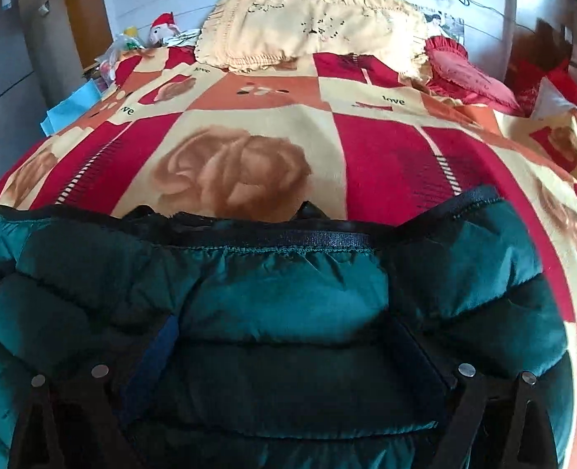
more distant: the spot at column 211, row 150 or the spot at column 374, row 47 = spot at column 374, row 47
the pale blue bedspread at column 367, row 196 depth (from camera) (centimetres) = Not visible
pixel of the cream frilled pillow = column 311, row 25
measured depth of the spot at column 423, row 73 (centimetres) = 59.9
